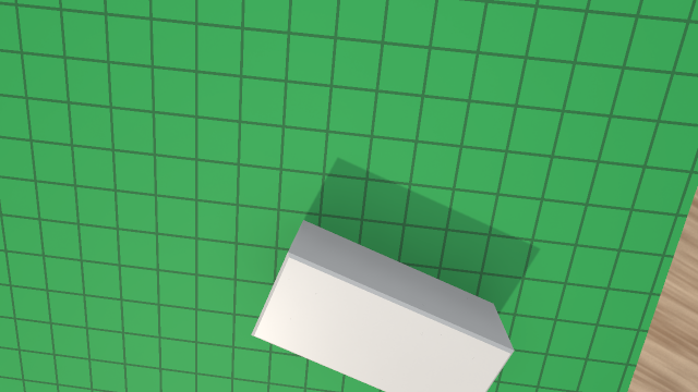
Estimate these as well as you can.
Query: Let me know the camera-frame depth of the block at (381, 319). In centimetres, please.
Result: 18.0 cm
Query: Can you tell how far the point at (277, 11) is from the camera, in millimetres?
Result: 185 mm
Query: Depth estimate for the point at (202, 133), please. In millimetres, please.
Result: 202 mm
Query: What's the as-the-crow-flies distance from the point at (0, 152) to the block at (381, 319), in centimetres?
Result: 18.9 cm
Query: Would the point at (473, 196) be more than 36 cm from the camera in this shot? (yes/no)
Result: no
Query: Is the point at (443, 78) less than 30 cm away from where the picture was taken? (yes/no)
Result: yes
